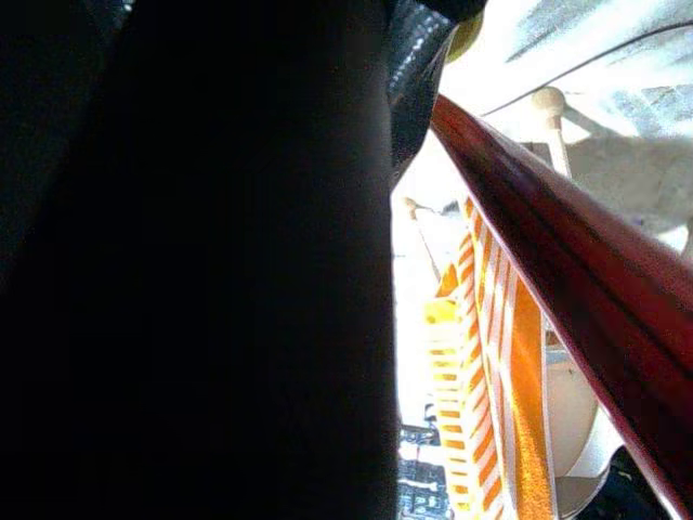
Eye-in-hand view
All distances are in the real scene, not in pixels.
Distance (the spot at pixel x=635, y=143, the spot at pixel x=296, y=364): 1253 mm.
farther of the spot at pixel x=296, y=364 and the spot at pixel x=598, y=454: The spot at pixel x=598, y=454.
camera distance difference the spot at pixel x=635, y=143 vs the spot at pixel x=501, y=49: 138 mm.
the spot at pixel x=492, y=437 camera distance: 894 mm.
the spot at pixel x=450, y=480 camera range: 970 mm.
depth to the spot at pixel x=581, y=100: 974 mm.
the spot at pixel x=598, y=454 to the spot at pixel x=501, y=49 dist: 826 mm.
